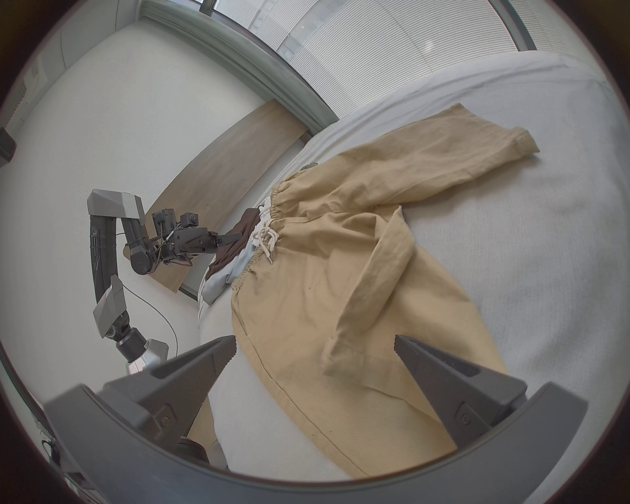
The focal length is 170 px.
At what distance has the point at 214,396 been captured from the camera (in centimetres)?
20.6

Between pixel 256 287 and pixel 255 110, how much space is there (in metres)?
1.330

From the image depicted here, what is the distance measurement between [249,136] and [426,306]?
4.275ft

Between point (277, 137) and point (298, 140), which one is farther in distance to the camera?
point (298, 140)

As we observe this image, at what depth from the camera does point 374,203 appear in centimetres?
18.2

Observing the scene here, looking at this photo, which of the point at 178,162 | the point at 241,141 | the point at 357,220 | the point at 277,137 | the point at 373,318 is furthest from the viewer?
the point at 277,137

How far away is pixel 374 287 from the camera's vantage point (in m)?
0.113

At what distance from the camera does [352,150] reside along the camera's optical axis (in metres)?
0.278

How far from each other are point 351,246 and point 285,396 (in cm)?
16.7

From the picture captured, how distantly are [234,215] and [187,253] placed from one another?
0.756 m

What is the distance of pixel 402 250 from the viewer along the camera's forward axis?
0.383ft

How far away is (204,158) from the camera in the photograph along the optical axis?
83.3cm

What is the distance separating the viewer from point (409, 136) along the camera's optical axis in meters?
0.211

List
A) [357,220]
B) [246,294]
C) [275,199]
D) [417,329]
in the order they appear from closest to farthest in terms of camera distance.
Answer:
1. [417,329]
2. [357,220]
3. [246,294]
4. [275,199]

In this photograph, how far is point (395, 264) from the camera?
4.53 inches

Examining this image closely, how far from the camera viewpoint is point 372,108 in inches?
24.26

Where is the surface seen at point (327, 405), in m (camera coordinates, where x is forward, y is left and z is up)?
(0.101, -0.010, -0.115)

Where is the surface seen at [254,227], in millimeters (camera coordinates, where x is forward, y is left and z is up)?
(499, 182, 77)

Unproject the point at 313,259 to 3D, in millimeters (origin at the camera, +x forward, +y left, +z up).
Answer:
(235, 0, -9)

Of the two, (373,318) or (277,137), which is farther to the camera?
(277,137)

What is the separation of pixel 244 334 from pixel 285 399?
0.437 feet

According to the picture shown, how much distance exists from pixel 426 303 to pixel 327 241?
0.460ft
